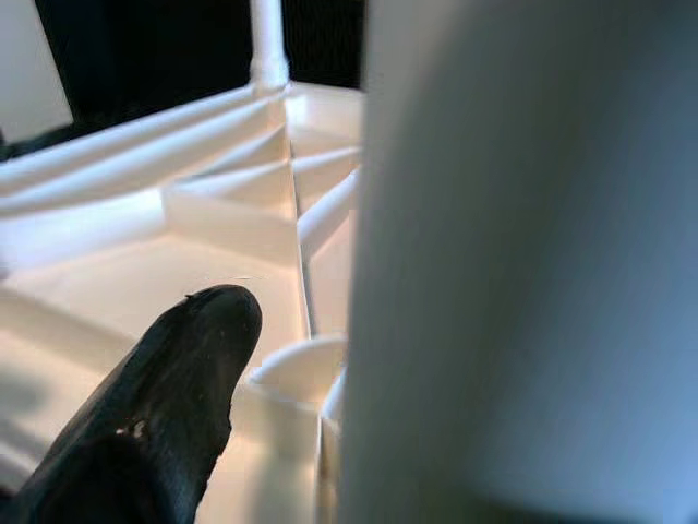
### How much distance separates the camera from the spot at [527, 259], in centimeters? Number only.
3.7

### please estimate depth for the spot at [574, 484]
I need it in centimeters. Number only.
4.3

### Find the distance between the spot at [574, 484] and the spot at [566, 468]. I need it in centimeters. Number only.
0.2

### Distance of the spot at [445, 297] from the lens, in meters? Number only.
0.042

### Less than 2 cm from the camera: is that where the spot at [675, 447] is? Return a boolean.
False

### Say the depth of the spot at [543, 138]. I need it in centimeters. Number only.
3.4

